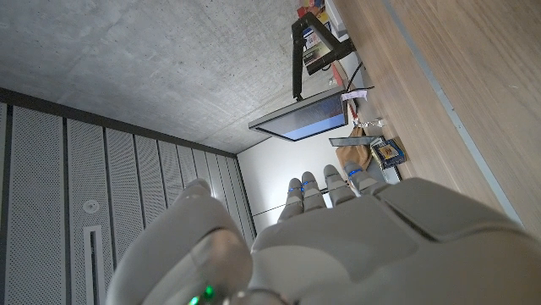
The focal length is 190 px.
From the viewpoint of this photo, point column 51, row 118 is 108.3 cm away.
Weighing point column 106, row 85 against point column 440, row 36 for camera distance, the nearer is point column 440, row 36.
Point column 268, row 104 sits 189.2 cm from the camera.
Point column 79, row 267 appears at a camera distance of 96.3 cm.
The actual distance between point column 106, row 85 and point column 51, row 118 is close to 33.9 cm.
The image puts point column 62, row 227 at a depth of 96.1 cm.
